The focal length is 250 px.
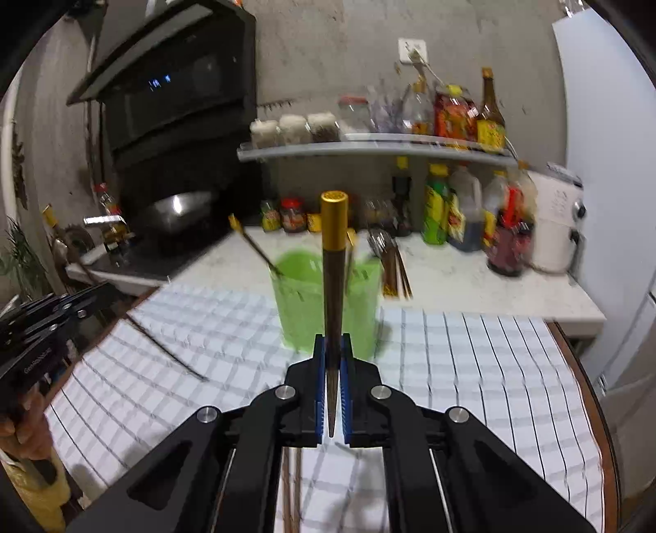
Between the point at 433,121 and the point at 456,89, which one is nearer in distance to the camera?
the point at 456,89

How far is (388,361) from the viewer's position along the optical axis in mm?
352

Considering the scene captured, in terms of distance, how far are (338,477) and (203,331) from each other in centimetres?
33.7

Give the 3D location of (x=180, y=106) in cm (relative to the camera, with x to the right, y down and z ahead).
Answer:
(-56.7, -65.1, 65.2)

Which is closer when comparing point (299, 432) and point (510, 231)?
point (299, 432)

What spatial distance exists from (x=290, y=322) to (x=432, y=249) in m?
0.504

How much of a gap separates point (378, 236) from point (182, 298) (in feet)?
1.773

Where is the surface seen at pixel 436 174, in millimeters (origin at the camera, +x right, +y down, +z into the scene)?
(294, -298, 627)

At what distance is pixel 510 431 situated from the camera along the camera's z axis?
21.5cm

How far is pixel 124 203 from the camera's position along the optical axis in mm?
978

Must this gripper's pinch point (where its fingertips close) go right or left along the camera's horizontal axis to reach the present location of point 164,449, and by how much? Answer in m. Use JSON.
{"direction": "left", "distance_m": 0.044}

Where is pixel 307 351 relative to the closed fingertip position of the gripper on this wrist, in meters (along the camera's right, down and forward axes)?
(-0.037, 0.071, 0.243)

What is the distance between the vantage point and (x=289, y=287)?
32.1 centimetres

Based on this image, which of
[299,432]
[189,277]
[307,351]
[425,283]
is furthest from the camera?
[189,277]

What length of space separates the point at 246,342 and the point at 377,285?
234mm

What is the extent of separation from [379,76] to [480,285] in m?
0.658

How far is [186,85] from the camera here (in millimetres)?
601

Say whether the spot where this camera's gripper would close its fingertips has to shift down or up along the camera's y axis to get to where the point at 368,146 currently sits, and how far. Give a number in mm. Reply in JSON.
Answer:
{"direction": "up", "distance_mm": 375}

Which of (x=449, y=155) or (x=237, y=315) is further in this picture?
(x=449, y=155)

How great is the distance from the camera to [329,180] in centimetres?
77.3

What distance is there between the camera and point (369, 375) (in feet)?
0.292

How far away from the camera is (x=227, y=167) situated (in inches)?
31.19

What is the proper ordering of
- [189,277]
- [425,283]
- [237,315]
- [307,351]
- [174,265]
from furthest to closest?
[174,265]
[189,277]
[425,283]
[237,315]
[307,351]

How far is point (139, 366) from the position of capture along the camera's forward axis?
1.064 ft

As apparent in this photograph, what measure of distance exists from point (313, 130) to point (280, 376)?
2.082 ft

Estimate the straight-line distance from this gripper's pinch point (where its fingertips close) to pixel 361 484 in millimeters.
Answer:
190

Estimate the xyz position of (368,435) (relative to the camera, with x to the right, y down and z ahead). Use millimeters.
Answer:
(11, 44, 62)
